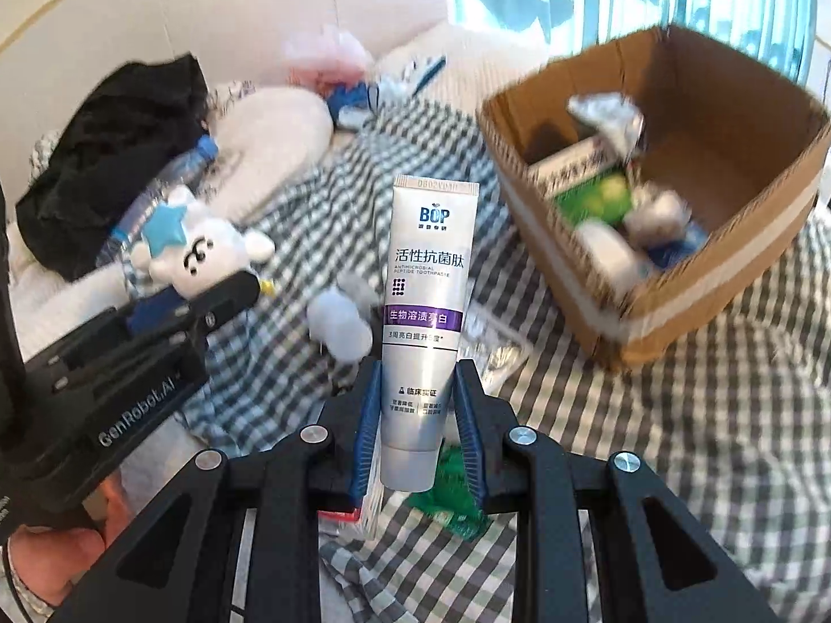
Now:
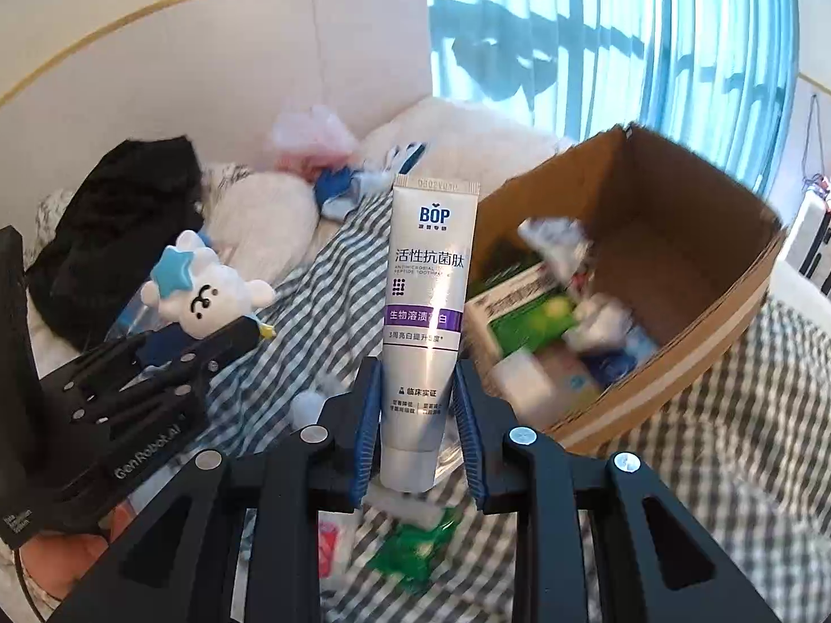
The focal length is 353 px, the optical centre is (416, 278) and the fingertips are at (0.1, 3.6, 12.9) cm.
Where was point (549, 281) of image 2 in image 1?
[605, 157]
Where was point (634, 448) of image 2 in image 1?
[703, 350]
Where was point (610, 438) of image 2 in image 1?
[675, 338]
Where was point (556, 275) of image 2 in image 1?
[614, 149]
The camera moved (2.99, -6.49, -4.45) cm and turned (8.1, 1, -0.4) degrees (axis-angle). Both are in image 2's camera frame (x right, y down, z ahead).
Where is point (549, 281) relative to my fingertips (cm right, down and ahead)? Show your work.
Same point in image 1: (605, 157)
Lens distortion: too large to triangulate
Depth by eye: about 30.8 cm
Right of the camera: about 12.2 cm
Down from the camera: about 0.3 cm
Offset = (right, down, depth) - fingertips = (12.2, 0.3, 30.8) - (0.1, 3.6, 12.9) = (12.1, -3.3, 17.9) cm
Between the fingers? no
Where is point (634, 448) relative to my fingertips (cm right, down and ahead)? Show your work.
Same point in image 1: (703, 350)
Lens distortion: too large to triangulate
Depth by eye: about 24.6 cm
Right of the camera: about 19.6 cm
Down from the camera: about 15.3 cm
Offset = (right, down, depth) - fingertips = (19.6, 15.3, 24.6) - (0.1, 3.6, 12.9) = (19.5, 11.7, 11.7) cm
Between the fingers? no
